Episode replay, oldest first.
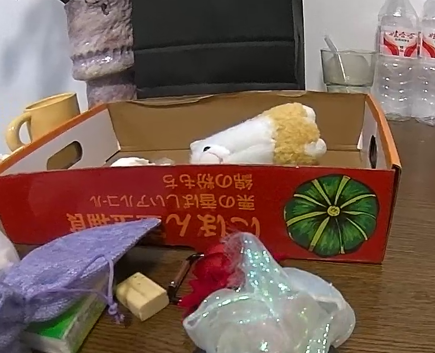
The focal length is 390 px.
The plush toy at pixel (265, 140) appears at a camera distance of 13.5 inches.
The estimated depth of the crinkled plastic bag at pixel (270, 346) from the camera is 4.6 inches.
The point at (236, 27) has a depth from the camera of 21.4 inches.
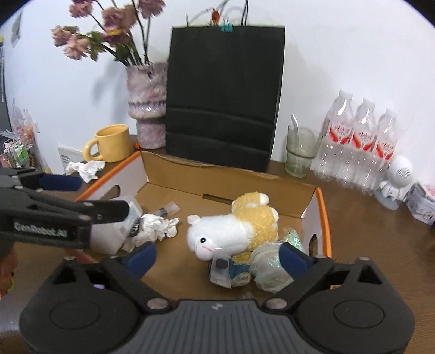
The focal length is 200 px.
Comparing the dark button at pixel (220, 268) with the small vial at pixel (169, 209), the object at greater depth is the small vial.
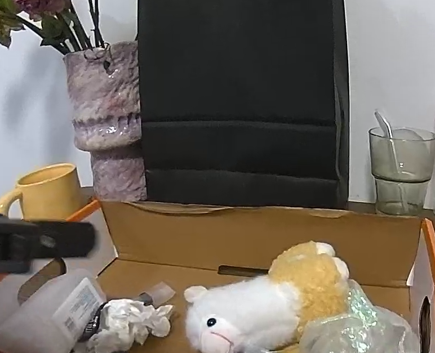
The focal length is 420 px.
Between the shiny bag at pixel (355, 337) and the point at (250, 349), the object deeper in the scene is the point at (250, 349).
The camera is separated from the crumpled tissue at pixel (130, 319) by 11.9 inches.
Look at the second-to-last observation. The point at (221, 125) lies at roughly 16.5 inches from the camera.
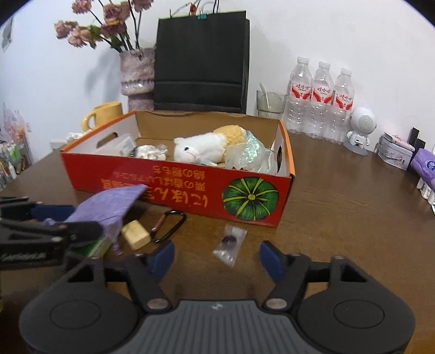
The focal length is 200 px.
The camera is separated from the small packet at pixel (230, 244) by 7.9 inches.
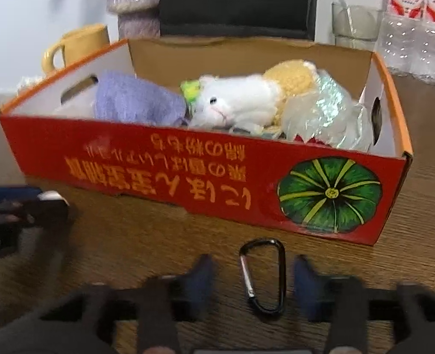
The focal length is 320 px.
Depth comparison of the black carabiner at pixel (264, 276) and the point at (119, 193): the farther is the point at (119, 193).
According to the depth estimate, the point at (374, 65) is 11.9 inches from the camera.
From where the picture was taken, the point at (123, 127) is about 7.5 inches away.
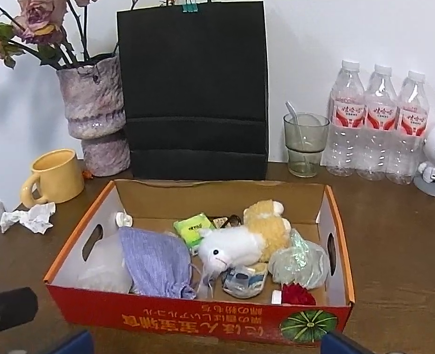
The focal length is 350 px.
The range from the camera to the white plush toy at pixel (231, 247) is 16.6 inches.
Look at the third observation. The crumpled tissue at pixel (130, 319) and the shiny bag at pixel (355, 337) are 6.7 inches apart.
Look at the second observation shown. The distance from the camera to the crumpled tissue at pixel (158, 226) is 10.8 inches.
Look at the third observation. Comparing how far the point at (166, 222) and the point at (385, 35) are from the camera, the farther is the point at (385, 35).
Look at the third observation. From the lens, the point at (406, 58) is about 19.3 inches away.
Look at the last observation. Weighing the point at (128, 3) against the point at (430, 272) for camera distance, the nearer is the point at (430, 272).
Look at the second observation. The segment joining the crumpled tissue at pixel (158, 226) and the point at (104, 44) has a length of 20.0 inches.
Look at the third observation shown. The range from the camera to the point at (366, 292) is 13.6 inches.
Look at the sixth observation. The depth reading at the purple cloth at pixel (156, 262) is 15.7 inches.
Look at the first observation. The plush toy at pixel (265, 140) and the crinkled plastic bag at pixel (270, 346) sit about 9.6 inches from each other.
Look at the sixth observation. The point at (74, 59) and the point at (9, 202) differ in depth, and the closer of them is the point at (74, 59).
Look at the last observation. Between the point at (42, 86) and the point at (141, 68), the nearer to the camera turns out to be the point at (141, 68).
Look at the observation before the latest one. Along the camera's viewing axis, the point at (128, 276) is 7.3 inches out.
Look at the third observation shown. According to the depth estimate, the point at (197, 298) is 11.4 inches from the camera.
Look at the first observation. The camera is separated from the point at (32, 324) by 7.8 inches.
